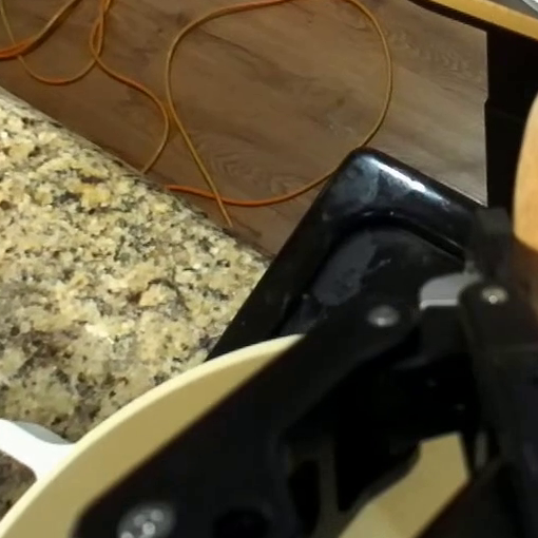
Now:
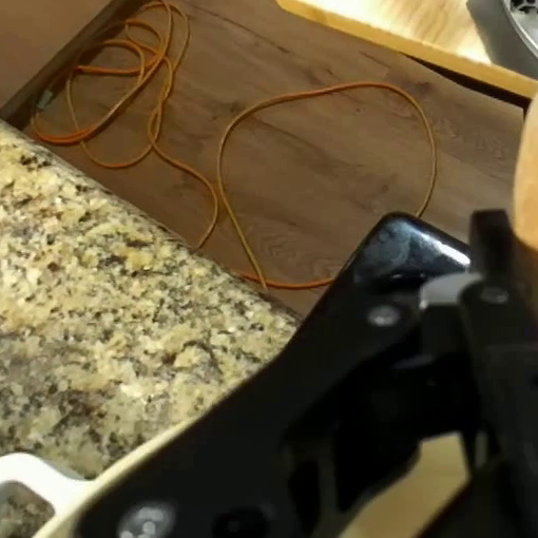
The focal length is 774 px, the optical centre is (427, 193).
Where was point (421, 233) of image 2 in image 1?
[389, 169]
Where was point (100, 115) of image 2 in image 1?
[38, 27]
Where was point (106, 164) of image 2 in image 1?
[47, 80]
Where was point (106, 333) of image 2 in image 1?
[66, 273]
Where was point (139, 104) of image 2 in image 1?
[79, 16]
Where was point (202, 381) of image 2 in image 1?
[169, 319]
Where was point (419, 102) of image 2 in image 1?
[373, 13]
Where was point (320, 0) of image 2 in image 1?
out of view
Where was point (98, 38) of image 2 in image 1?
out of view
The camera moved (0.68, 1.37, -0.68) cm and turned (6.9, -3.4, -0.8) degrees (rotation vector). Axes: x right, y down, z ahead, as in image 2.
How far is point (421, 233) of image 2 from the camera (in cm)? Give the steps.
Match in image 1: (389, 169)
Lens distortion: small
Without the rotation = (389, 169) rotated by (-6.9, 3.4, 0.8) degrees = (435, 262)
Disparity in y = 262 − 233 = 29 px
Pixels from centre = 262 − 193 = 69 px
Depth = (focal length × move down − pixels from centre × move ahead) ÷ disparity = (774 × 1.37 − 69 × (-0.68)) ÷ 29 = (1060.38 − (-46.92)) ÷ 29 = 1107.3 ÷ 29 = 38.2 cm
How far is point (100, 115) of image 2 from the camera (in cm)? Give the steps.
Match in image 1: (38, 27)
Lens distortion: small
Without the rotation = (38, 27) rotated by (-6.9, 3.4, 0.8) degrees = (102, 121)
Disparity in y = 121 − 115 = 6 px, too small to triangulate
Depth by eye ≈ 158.1 cm
